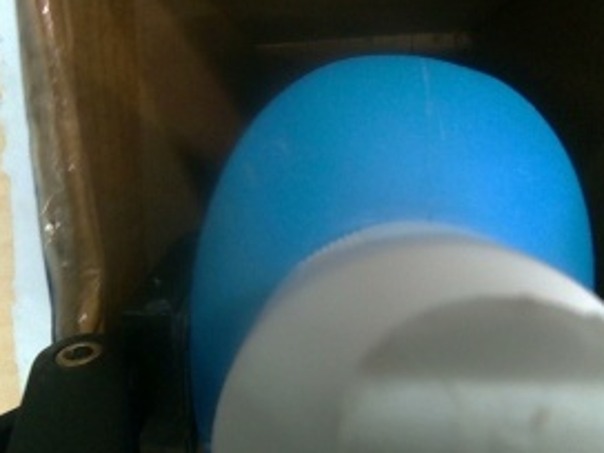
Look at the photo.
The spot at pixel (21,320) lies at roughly 26.8 centimetres from the camera.
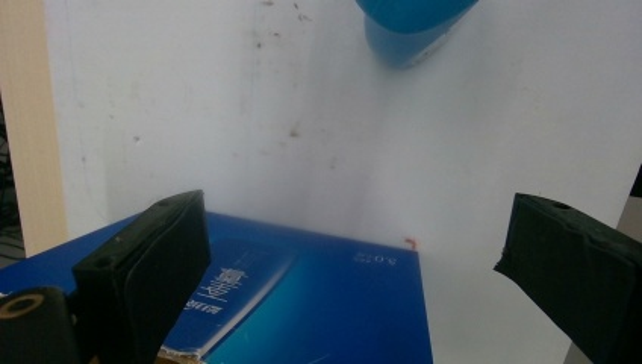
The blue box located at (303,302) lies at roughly 19.3 centimetres from the camera.
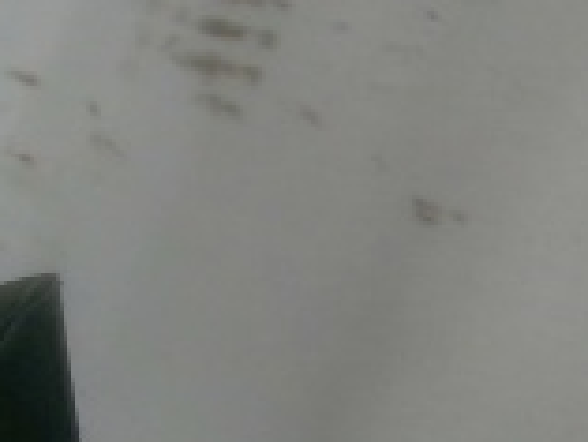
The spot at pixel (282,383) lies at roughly 24.4 centimetres from the camera.
